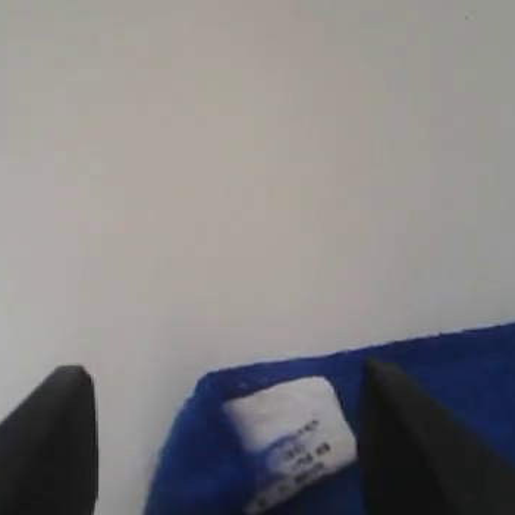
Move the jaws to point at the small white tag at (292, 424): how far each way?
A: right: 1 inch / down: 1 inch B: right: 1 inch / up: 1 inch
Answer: A: right: 1 inch / down: 1 inch
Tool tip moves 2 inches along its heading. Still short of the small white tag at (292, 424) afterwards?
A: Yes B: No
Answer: B: No
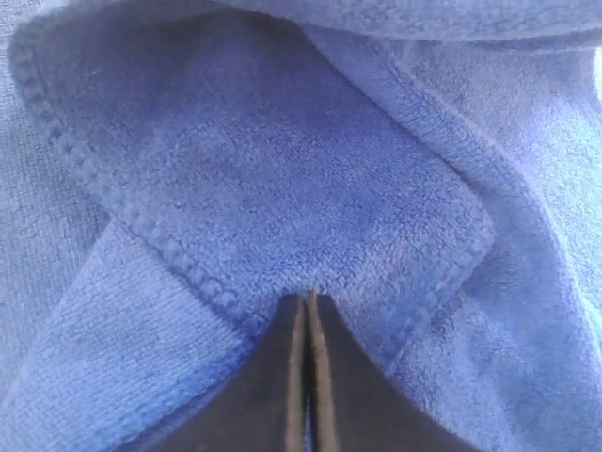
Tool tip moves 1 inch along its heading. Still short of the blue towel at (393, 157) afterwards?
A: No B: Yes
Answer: B: Yes
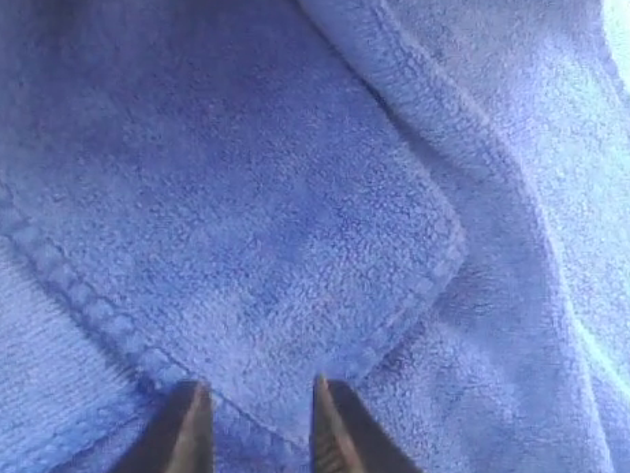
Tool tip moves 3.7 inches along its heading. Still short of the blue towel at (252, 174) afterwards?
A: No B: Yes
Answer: A: No
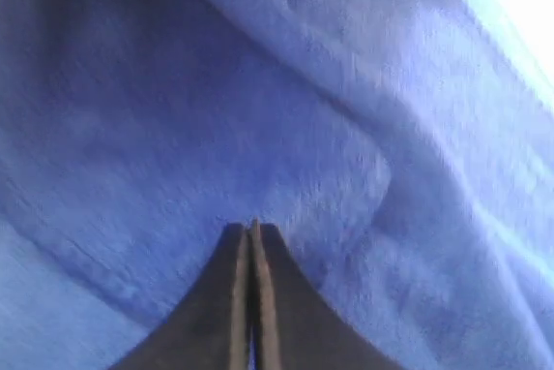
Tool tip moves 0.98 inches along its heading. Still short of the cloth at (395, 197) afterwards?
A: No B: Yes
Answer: B: Yes
